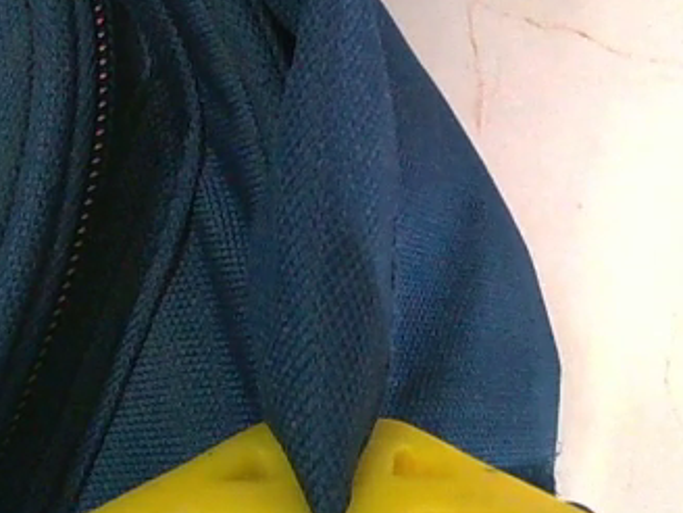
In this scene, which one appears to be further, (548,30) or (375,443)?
(548,30)

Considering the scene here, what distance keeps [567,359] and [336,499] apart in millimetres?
169

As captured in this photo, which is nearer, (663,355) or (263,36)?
(263,36)

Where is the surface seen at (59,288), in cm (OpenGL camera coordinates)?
(-5.5, -0.6, -15.9)

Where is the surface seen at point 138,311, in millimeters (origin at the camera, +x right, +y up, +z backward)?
(-41, -11, -168)

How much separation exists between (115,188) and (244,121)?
0.099 feet

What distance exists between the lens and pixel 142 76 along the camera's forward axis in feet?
0.548

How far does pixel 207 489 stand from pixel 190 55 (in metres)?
0.109

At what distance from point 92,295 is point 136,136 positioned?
0.033 meters

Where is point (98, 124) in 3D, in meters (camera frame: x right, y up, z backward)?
(-0.048, 0.026, -0.158)

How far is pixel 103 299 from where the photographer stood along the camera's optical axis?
0.546 ft

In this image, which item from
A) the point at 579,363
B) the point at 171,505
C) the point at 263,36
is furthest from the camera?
the point at 579,363

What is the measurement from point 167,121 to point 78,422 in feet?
0.207

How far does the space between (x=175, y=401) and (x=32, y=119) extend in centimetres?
6.2

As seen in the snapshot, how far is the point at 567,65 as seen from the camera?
0.238 meters

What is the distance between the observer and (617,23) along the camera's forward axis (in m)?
0.241

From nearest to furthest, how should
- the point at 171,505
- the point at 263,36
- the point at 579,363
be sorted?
the point at 171,505
the point at 263,36
the point at 579,363

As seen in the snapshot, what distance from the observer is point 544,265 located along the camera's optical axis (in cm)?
23.3

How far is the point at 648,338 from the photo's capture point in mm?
237

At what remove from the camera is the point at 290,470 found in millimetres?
83

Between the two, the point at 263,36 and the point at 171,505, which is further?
the point at 263,36

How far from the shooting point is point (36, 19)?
0.148 m

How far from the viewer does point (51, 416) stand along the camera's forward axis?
0.540ft
